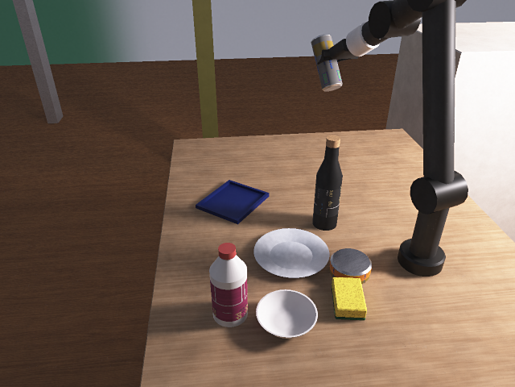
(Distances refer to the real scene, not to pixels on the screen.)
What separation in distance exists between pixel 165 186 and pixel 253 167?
145.8cm

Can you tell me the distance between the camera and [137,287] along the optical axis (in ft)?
6.24

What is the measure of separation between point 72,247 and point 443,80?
1.94 m

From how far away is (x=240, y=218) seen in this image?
104.6 centimetres

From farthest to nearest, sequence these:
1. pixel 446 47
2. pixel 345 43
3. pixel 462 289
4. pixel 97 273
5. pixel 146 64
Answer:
pixel 146 64 → pixel 97 273 → pixel 345 43 → pixel 462 289 → pixel 446 47

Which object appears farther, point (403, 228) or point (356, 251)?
point (403, 228)

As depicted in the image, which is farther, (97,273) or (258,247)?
(97,273)

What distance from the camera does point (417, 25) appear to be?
86.9cm

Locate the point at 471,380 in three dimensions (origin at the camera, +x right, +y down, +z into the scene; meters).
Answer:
(0.348, 0.304, 0.685)

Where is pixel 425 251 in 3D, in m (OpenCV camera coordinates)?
(0.347, 0.119, 0.873)

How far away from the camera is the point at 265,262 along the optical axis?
0.91 m

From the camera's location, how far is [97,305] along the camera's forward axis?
181.2 centimetres

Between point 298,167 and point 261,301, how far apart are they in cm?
58.3

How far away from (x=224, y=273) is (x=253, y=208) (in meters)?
0.39

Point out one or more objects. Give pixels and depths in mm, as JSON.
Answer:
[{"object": "sponge", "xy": [348, 298], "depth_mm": 798}, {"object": "bowl", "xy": [286, 314], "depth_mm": 798}]

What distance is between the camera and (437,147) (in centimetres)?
77.6

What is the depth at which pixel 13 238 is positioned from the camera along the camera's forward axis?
220.2cm

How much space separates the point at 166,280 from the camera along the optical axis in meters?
0.88
